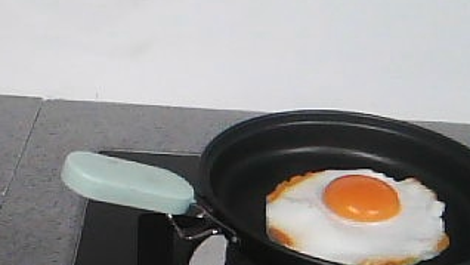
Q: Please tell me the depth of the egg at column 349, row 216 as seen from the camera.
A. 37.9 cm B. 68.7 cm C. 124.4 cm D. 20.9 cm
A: A
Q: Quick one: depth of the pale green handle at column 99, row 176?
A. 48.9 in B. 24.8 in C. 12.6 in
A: C
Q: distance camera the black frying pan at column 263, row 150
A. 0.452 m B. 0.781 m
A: A
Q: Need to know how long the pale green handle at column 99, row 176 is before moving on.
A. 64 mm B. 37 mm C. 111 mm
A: A
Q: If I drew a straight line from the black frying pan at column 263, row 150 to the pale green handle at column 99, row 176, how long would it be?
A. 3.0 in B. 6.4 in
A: B
